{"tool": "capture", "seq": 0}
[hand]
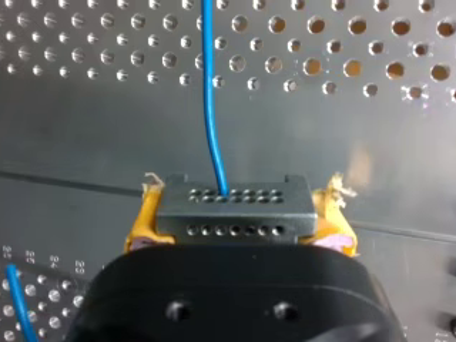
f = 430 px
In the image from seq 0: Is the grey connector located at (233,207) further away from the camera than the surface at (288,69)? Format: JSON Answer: {"estimate": false}
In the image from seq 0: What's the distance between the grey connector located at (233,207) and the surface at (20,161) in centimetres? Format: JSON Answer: {"estimate_cm": 22.1}
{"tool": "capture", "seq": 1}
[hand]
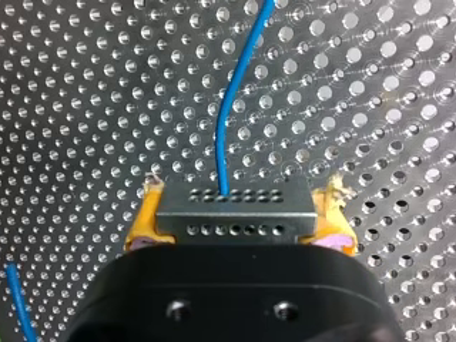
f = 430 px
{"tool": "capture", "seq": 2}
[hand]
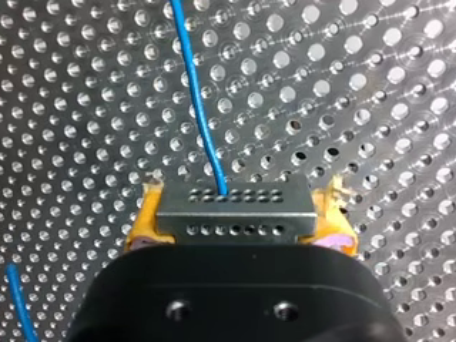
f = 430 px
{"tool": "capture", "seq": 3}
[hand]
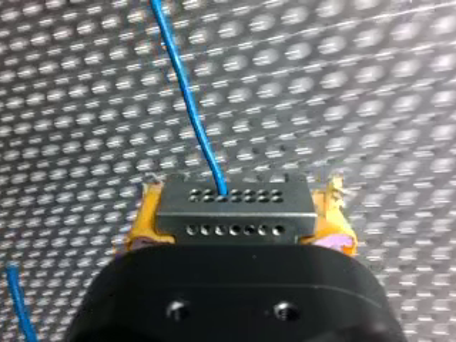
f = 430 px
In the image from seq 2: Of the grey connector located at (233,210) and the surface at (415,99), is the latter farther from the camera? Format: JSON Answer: {"estimate": true}
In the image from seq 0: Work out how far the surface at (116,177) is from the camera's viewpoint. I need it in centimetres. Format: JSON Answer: {"estimate_cm": 27.1}
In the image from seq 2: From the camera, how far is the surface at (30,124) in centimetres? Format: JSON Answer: {"estimate_cm": 31.8}
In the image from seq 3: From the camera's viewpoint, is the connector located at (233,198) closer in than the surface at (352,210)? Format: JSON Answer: {"estimate": true}
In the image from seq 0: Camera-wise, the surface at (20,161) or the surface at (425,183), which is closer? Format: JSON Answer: {"estimate": "surface at (425,183)"}
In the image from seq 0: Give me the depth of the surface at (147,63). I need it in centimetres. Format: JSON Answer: {"estimate_cm": 25.3}
